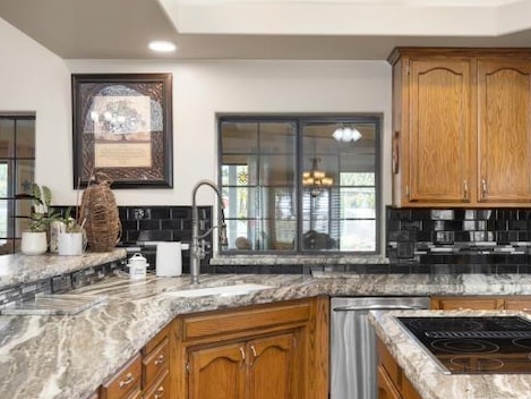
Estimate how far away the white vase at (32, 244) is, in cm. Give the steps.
Endpoints: (20, 243), (47, 243)
Physical span ≈ 15.7 cm
Span in pixels = 47 − 20 = 27 px
Focal length ≈ 530 px
Depth = focal length × physical span / span in pixels = 530 × 15.7 / 27 = 308.2 cm
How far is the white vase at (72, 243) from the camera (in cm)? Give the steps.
Endpoints: (57, 243), (84, 243)
Physical span ≈ 15.6 cm
Span in pixels = 84 − 57 = 27 px
Depth = focal length × physical span / span in pixels = 530 × 15.6 / 27 = 306.2 cm
